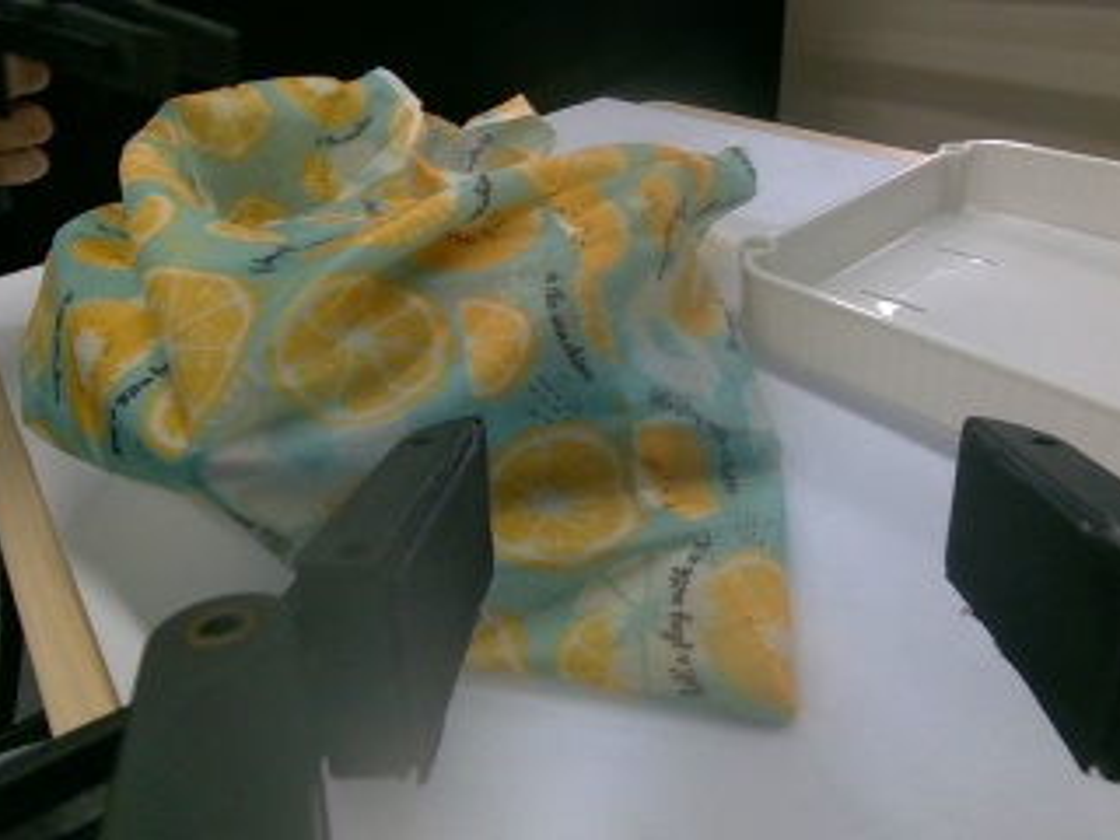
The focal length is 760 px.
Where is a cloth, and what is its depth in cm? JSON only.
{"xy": [369, 330], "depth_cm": 20.2}
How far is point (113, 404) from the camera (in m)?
0.201
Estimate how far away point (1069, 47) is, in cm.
136.5
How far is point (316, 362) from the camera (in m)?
0.192
